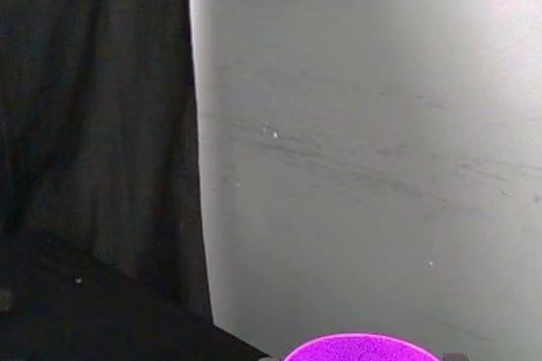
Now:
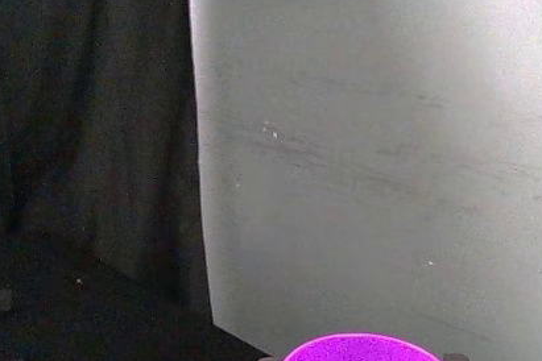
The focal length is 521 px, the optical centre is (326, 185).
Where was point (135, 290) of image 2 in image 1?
[135, 290]
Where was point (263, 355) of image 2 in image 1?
[262, 355]
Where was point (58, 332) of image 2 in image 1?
[58, 332]
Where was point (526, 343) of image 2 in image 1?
[526, 343]
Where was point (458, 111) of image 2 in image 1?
[458, 111]
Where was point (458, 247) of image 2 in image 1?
[457, 247]
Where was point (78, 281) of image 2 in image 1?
[78, 280]
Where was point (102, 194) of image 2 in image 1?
[102, 193]
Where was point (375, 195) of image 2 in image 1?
[374, 195]
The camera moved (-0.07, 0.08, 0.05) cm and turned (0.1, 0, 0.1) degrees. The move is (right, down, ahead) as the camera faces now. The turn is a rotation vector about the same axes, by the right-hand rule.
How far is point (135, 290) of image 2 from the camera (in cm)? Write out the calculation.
In image 1: (135, 290)
Lens distortion: small
Corrected for the turn = (135, 290) rotated by (-0.1, 0, -0.1) degrees = (135, 291)
Parallax in y = 291 − 290 = 1 px, too small to triangulate
Estimated depth ≈ 71.1 cm
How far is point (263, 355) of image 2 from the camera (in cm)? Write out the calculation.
In image 1: (262, 355)
Lens distortion: small
Corrected for the turn = (262, 355) rotated by (-0.1, 0, -0.1) degrees = (262, 356)
Parallax in x = 262 − 263 = -1 px, too small to triangulate
Estimated depth ≈ 59.3 cm
